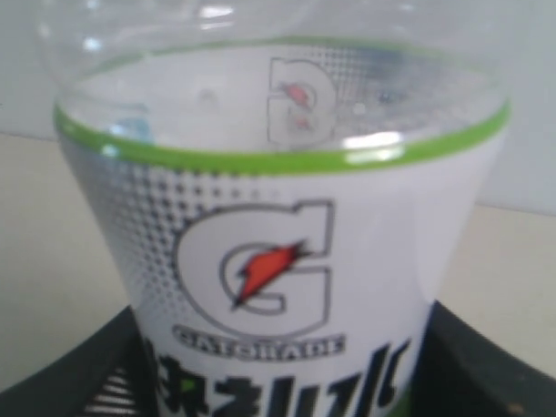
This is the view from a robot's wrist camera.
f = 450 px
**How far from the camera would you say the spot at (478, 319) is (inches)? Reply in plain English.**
It's about 8.6 inches away.

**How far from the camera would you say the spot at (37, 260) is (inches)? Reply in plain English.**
It's about 12.1 inches away.

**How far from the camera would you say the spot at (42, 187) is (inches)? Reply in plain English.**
It's about 15.8 inches away.

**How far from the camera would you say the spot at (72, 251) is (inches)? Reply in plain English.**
It's about 12.3 inches away.

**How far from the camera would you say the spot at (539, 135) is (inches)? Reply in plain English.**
It's about 9.8 inches away.

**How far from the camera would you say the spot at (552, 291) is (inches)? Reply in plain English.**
It's about 8.9 inches away.

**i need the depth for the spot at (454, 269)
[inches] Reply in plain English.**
Its depth is about 9.8 inches.

